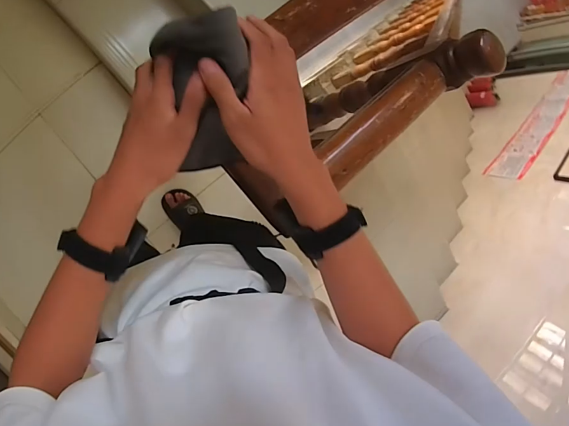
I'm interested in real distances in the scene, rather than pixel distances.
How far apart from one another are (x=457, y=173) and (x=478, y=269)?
709 mm

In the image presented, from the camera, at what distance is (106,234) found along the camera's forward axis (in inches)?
12.96

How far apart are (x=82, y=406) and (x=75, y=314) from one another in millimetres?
89

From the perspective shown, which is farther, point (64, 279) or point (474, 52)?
point (474, 52)

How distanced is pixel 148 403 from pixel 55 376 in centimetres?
9.9

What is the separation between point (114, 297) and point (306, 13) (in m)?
0.458

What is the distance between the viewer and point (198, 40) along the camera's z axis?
30.8cm

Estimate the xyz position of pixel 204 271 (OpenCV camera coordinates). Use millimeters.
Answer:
(-97, 71, 468)

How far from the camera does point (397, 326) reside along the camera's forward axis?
1.244 feet

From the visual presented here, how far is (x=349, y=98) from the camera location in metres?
1.105

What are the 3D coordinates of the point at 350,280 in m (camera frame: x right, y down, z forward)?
(0.066, 0.064, 0.377)

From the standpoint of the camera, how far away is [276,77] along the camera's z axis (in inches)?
13.48

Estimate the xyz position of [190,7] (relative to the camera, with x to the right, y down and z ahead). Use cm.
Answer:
(-23.0, -59.4, 98.2)

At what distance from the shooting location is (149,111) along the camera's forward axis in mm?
337

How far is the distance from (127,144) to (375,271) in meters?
0.267

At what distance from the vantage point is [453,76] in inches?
27.24

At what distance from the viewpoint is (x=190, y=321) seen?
363mm

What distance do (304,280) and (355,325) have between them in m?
0.142

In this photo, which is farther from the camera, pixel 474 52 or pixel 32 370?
pixel 474 52

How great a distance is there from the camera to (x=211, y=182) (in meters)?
1.367
